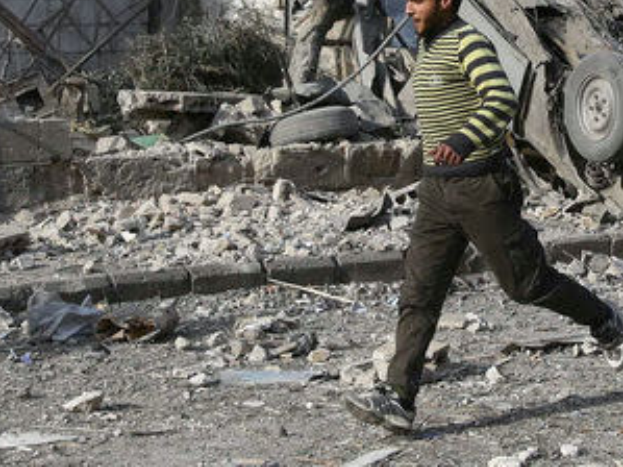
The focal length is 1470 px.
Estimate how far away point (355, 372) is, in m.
6.477
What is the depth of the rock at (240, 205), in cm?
991.4
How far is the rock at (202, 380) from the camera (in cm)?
647.1
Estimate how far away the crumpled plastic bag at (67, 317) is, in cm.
728.9
